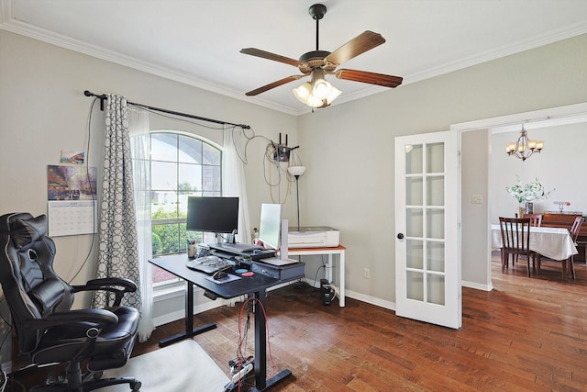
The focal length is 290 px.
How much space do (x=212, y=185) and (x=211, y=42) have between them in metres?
1.65

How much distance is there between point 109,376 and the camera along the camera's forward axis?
7.12ft

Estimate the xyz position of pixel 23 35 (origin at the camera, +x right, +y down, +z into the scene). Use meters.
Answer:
(-2.11, -1.25, 2.23)

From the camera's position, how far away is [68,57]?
2.44m

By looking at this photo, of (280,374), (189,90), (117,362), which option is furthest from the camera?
(189,90)

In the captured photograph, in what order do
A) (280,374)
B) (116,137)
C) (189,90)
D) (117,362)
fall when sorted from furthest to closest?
(189,90), (116,137), (280,374), (117,362)

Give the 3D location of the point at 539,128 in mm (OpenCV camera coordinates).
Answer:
(5533, -1504, 6410)

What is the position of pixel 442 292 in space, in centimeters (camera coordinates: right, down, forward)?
(157, 102, 301)

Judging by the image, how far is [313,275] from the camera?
14.0 ft

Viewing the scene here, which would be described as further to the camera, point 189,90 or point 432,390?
point 189,90

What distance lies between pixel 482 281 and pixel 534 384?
88.6 inches

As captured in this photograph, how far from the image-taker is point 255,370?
204cm

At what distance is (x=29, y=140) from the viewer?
2264 millimetres

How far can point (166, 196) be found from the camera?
3201 millimetres

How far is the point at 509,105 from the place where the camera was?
259cm

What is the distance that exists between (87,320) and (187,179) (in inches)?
78.2

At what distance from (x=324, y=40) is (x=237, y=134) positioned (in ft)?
5.27

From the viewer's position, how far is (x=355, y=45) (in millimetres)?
1606

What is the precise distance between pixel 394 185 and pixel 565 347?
2058 mm

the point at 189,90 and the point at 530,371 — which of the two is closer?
the point at 530,371

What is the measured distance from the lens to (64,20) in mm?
2174

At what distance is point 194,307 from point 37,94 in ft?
8.18

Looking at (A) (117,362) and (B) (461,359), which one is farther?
(B) (461,359)
